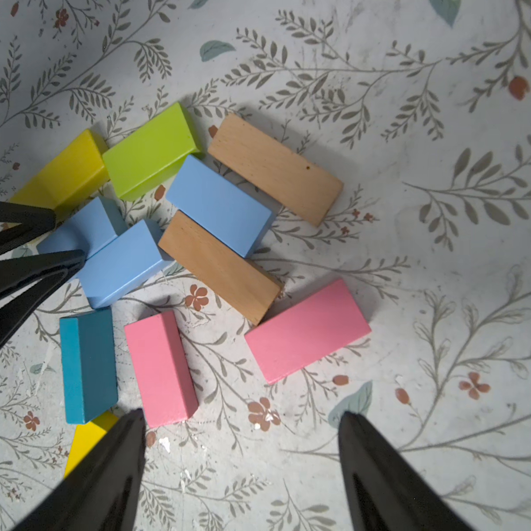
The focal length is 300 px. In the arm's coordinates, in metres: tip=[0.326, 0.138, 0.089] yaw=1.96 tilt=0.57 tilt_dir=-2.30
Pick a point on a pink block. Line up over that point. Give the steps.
Pink block: at (160, 368)
Spot straight below the gripper: (280, 367)
Offset right in the picture ≈ -0.074 m
Offset up in the picture ≈ -0.006 m
Picture right, in the arm's axes = (cos(yaw), sin(yaw)) = (cos(1.96), sin(1.96)) = (-0.379, 0.925)
Picture up, in the arm's axes = (-sin(yaw), cos(yaw)) = (-0.925, -0.379)
Move = offset right * picture right + offset up * picture up = -0.074 * (-0.379, 0.925) + (-0.006) * (-0.925, -0.379) = (0.034, -0.066) m
New position = tip + move = (0.326, 0.138) + (0.034, -0.066) = (0.360, 0.072) m
Distance to move = sqrt(0.034^2 + (-0.066)^2) = 0.074 m
Already lined up (within 0.02 m)? 0.074 >= 0.02, so no
